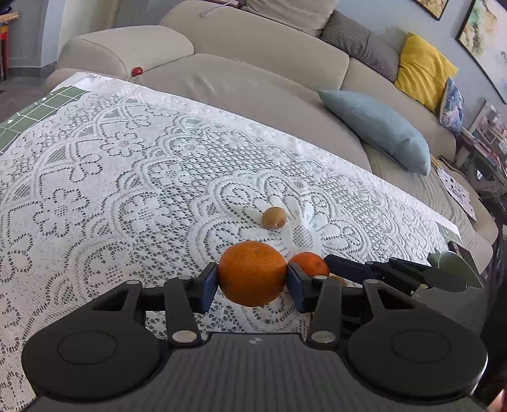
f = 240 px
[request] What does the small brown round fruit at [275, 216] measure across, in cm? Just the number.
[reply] 2.8
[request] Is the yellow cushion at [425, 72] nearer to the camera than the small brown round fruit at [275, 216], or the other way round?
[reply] small brown round fruit
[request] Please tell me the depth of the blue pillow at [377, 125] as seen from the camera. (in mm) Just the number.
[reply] 644
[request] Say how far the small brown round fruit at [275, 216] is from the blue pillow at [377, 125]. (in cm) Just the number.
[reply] 60.1
